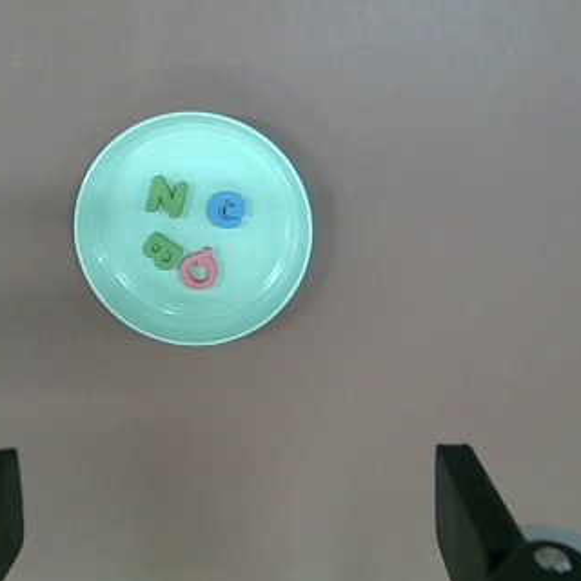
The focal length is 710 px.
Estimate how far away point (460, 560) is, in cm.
13.0
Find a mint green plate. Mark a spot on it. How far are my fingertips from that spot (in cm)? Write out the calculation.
Where the fingertips would meet: at (228, 458), depth ~ 16.4 cm
Mint green plate: at (184, 300), depth ~ 61.1 cm
Forward = object depth - fingertip depth = 61.1 - 16.4 = 44.7 cm
Right of the fingertips ~ -6.8 cm
Down from the fingertips ~ 2.5 cm
Distance = sqrt(forward**2 + right**2 + down**2) = sqrt(44.7**2 + (-6.8)**2 + 2.5**2) = 45.3 cm
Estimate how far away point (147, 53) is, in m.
0.587
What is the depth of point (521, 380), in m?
0.620
